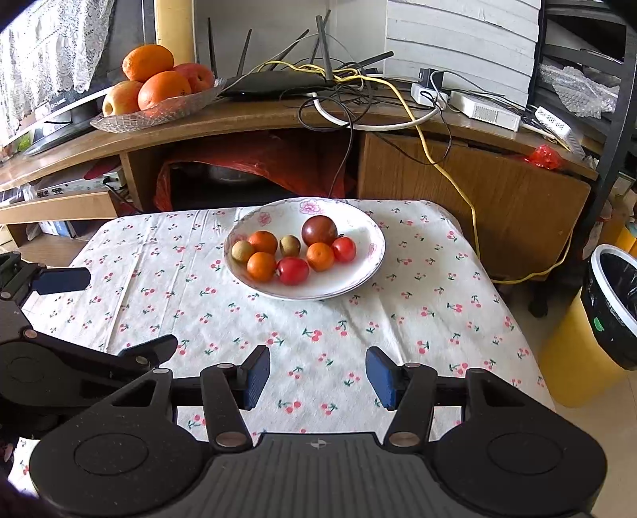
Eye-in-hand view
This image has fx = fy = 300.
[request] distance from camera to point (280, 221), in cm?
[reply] Around 37.8 centimetres.
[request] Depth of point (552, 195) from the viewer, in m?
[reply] Approximately 0.371 metres.
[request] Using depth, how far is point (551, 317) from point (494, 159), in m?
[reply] approx 0.477 metres
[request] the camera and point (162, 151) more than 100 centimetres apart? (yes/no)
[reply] No
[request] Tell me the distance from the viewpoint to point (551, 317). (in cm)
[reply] It's about 57.8 centimetres away.
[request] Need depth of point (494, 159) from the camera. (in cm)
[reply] Somewhere near 36.0 centimetres.
